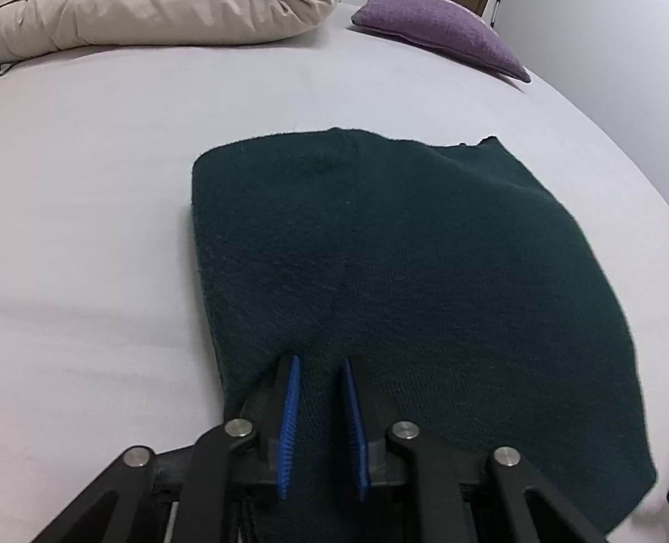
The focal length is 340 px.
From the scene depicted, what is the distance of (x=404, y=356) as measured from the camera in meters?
0.127

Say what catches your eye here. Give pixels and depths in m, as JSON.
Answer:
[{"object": "dark green garment", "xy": [406, 282], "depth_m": 0.141}, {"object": "white bed", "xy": [43, 227], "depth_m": 0.138}]

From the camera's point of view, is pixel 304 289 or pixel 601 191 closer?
pixel 304 289

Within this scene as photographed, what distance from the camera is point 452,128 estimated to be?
1.070 feet

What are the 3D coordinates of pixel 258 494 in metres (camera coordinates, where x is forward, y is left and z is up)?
(0.064, 0.017, -0.051)

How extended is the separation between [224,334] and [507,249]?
139mm

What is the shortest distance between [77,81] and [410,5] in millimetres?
673

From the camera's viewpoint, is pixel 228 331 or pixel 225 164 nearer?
pixel 228 331

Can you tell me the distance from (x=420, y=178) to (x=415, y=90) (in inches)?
11.36

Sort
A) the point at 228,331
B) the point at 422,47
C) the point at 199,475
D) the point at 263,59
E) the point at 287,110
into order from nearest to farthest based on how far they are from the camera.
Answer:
the point at 199,475 → the point at 228,331 → the point at 287,110 → the point at 263,59 → the point at 422,47

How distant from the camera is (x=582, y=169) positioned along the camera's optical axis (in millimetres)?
389

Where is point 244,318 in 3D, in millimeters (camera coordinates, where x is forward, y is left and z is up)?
(124, 34, -18)

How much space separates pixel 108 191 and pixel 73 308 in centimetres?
8.2

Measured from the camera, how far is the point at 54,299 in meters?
0.116

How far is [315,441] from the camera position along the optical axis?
101 millimetres

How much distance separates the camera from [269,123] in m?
0.248

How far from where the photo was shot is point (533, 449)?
11.2cm

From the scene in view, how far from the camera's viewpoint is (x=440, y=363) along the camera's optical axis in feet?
0.419
